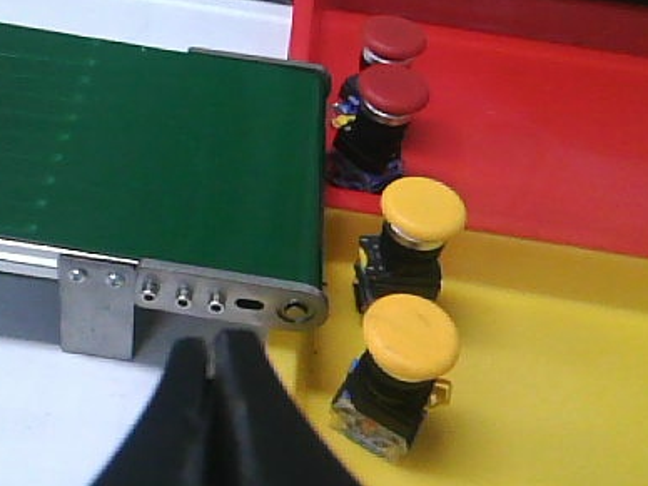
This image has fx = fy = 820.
Query: Find the depth of the round cap at 410,336.
Result: About 0.321 m
Query: How far should the jaws open to grab the round cap at 410,336?
Result: About 0.036 m
Query: The red button at 391,35 width?
Result: About 0.034 m
